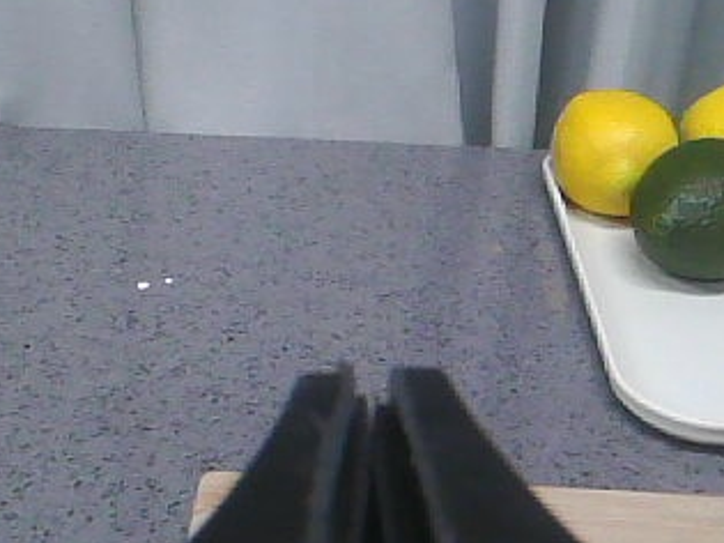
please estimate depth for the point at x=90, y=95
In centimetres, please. The camera is 65.3 cm from the point at x=90, y=95.
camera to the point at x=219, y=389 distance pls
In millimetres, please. 443 mm or so.
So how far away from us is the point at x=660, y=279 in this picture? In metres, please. Looks like 0.534 m.
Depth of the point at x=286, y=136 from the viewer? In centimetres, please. The camera is 67.3 cm from the point at x=286, y=136.
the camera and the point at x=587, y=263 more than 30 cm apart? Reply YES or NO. YES.
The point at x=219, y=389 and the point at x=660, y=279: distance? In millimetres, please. I'd say 220 mm.
